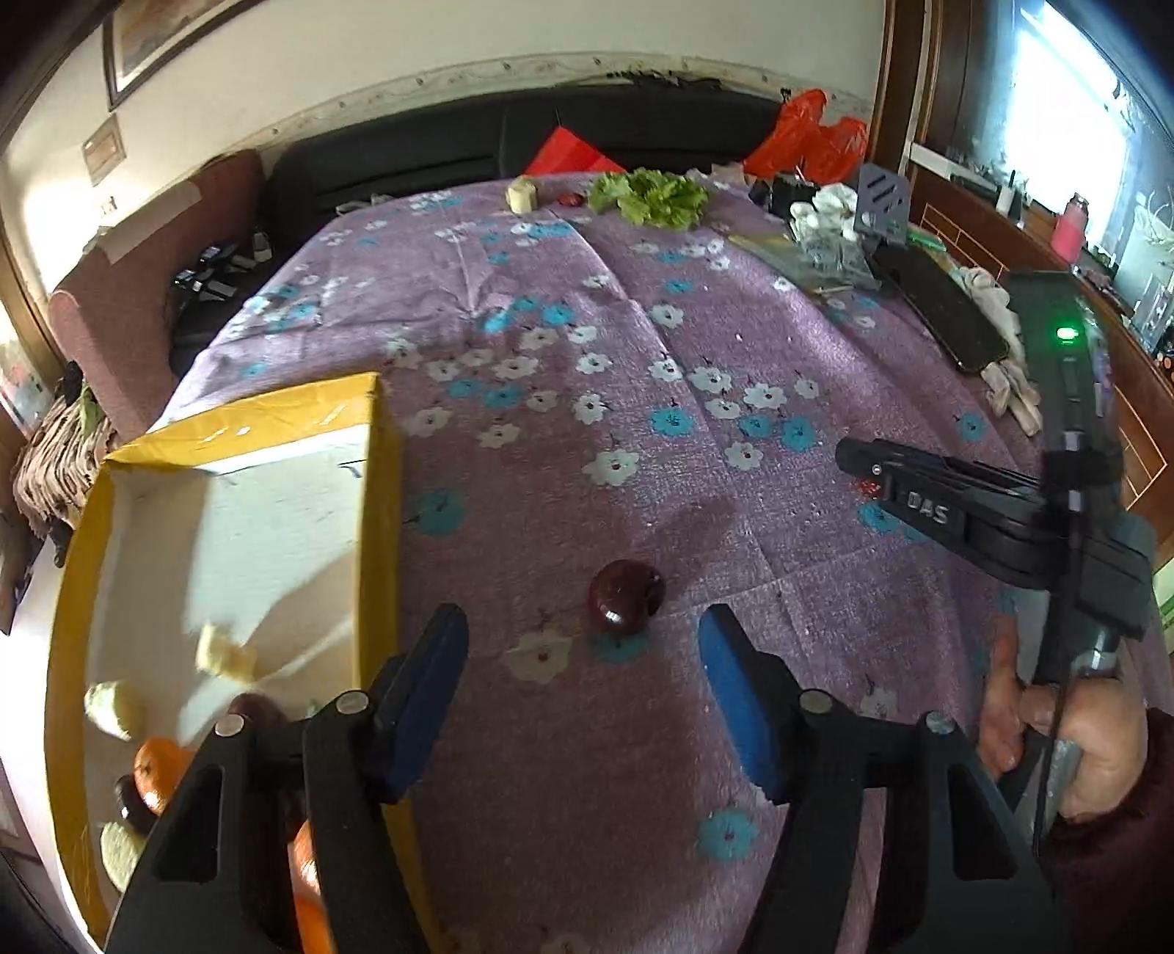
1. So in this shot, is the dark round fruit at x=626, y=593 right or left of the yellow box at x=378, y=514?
right
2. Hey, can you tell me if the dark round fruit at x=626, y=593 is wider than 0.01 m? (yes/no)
Yes.
